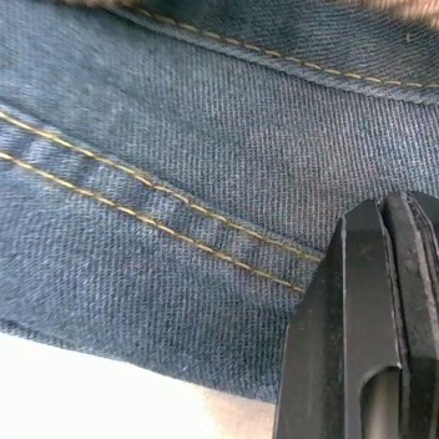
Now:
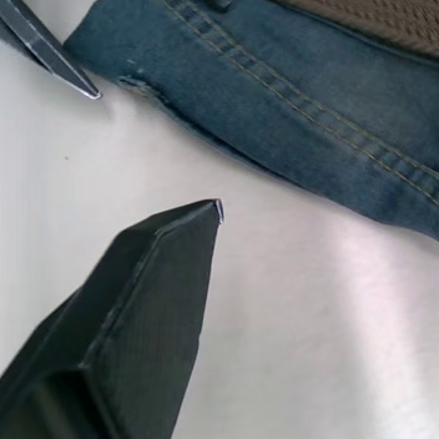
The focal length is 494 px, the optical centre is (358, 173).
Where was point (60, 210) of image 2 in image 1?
out of view
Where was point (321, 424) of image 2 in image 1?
out of view
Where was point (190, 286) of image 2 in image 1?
on the gripper
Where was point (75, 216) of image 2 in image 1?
out of view
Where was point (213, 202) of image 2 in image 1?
on the gripper
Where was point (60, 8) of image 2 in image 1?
out of view
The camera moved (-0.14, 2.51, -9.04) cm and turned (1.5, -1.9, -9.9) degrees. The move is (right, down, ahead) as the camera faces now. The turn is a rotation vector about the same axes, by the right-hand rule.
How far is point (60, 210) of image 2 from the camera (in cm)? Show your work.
Same point in image 1: out of view, so can't triangulate
Depth ≈ 21.1 cm
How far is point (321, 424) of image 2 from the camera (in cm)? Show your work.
Same point in image 1: out of view, so can't triangulate
Depth ≈ 17.7 cm
